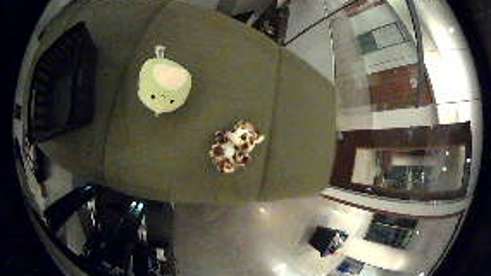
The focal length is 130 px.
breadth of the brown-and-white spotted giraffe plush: 15cm
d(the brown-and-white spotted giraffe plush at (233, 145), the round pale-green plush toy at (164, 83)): 24cm
